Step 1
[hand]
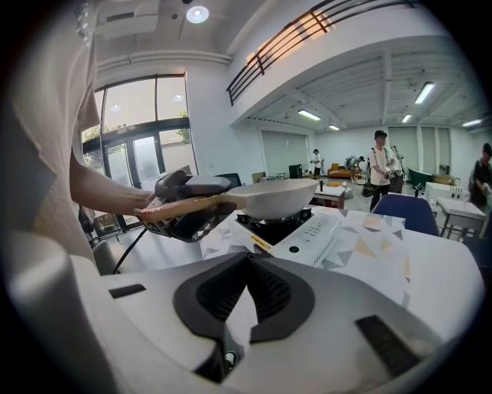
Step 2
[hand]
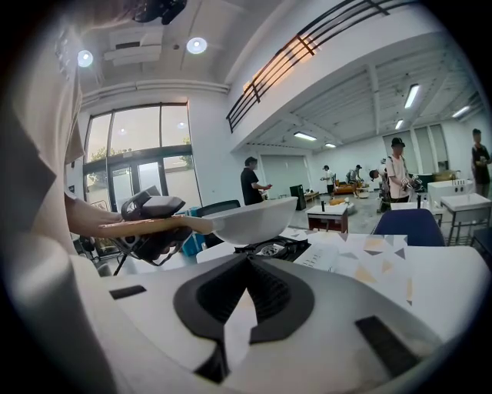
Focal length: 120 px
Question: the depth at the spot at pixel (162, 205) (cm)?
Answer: 14

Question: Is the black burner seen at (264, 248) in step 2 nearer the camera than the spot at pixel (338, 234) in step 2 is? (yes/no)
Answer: yes

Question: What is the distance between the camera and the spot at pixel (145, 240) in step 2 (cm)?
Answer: 16

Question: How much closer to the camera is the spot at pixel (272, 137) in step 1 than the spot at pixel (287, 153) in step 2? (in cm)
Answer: 86

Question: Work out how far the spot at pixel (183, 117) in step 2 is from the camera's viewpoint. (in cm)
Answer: 318

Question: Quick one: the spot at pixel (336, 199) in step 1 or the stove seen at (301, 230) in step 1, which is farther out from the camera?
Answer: spot at pixel (336, 199) in step 1

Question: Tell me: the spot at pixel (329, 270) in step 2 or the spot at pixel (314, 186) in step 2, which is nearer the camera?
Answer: spot at pixel (329, 270) in step 2

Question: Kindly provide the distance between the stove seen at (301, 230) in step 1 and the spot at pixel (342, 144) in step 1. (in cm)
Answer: 653

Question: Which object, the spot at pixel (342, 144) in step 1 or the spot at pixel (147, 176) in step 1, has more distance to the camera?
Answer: spot at pixel (342, 144) in step 1

